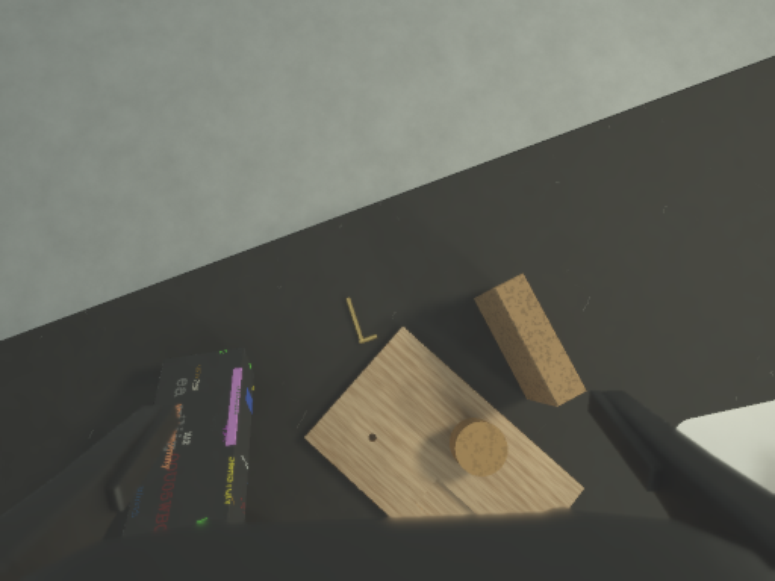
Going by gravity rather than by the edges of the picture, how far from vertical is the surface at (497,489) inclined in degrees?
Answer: 90
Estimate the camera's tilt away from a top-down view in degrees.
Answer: 8
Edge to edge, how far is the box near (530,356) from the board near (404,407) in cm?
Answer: 2.3
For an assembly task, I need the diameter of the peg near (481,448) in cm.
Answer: 3.7
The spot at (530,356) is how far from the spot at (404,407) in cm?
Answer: 10.3
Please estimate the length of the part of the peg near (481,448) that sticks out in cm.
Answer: 2.4
